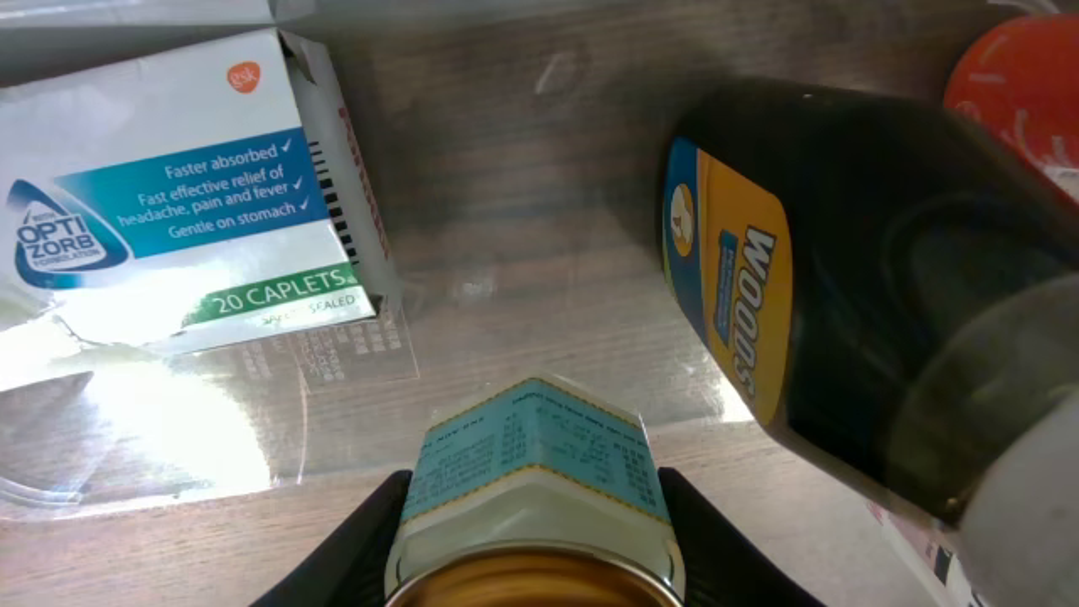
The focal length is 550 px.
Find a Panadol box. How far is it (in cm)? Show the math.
Position in the image: (193, 241)
Endpoints: (149, 57), (205, 348)
Size in pixels = sqrt((205 - 149)**2 + (348 - 57)**2) = 296 px
Actual size ~ 4.9 cm
Distance from the camera = focal length * actual size / size in pixels = 550 * 4.9 / 296 = 9.1 cm
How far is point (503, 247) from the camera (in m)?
0.13
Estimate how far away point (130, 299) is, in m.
0.09
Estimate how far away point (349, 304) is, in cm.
10.0
